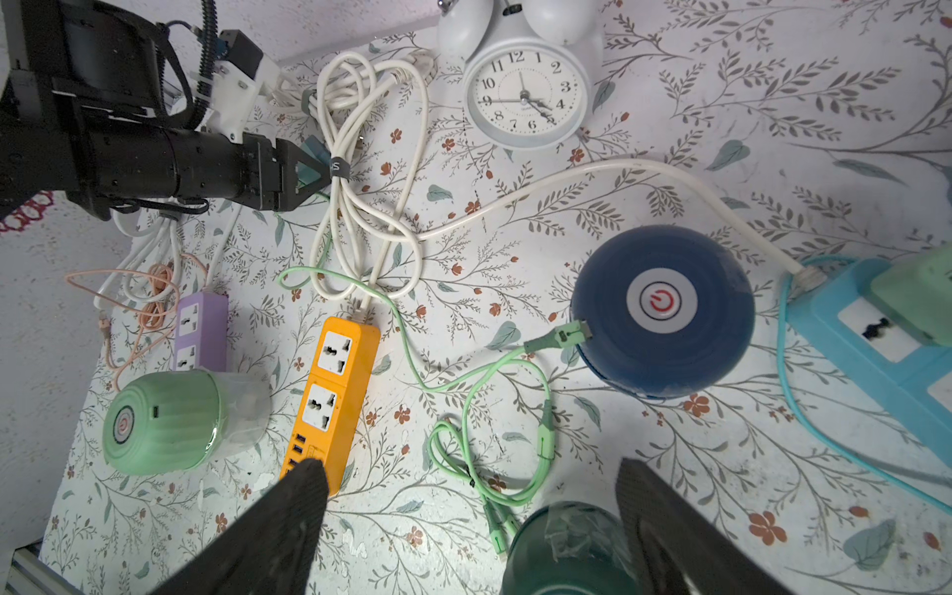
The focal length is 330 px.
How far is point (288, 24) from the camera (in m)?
0.48
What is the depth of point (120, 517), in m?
0.43
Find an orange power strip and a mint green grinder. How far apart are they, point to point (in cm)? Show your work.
Orange power strip: pixel (332, 401), depth ≈ 32.2 cm
Mint green grinder: pixel (180, 418), depth ≈ 29.5 cm
Difference across the image ≈ 12.5 cm
Depth difference = 32.2 − 29.5 = 2.7 cm
Total distance = √(difference across the image² + depth difference²) = √(12.5² + 2.7²) = 12.8 cm
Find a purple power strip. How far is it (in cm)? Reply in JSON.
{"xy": [203, 308], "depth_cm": 41.4}
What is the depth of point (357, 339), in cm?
32.2
